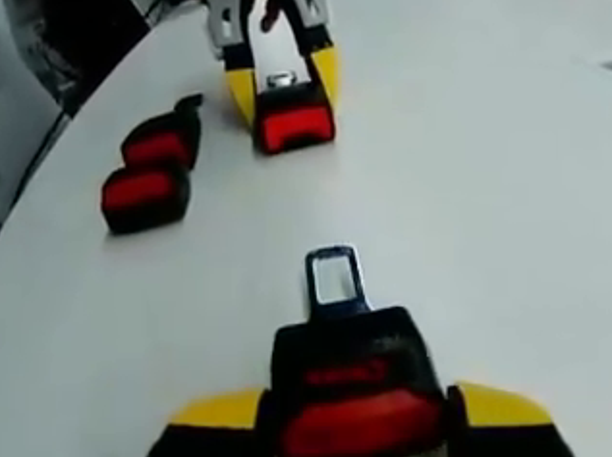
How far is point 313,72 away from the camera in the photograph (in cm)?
29.1

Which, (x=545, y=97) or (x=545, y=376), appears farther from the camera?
(x=545, y=97)

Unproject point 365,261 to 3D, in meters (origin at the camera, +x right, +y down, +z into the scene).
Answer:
(0.027, 0.015, 0.181)

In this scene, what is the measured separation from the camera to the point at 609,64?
33.0 centimetres

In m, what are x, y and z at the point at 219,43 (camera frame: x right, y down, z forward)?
(-0.068, -0.138, 0.280)

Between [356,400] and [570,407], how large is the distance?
3.02 inches

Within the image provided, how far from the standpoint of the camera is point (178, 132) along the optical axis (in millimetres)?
255

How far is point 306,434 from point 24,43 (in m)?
2.645

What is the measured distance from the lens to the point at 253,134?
29.4cm

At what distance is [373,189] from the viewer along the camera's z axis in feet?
0.725

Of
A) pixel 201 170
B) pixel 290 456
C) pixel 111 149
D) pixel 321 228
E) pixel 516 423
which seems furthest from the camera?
pixel 111 149

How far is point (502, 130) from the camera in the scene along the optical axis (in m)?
0.250

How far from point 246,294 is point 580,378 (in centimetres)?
14.0

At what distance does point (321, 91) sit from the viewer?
26.6cm

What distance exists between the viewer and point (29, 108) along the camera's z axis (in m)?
0.396

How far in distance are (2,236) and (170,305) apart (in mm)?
203

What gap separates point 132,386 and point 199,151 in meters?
0.191

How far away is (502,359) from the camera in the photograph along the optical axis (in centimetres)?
12.9

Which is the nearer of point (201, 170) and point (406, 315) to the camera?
point (406, 315)

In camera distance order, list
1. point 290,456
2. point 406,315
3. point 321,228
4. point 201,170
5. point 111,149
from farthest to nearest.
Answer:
1. point 111,149
2. point 201,170
3. point 321,228
4. point 406,315
5. point 290,456

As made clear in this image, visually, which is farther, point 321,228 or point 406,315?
point 321,228

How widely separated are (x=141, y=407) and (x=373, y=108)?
256 mm

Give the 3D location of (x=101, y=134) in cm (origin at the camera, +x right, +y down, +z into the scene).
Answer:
(-21.4, -9.5, 37.8)
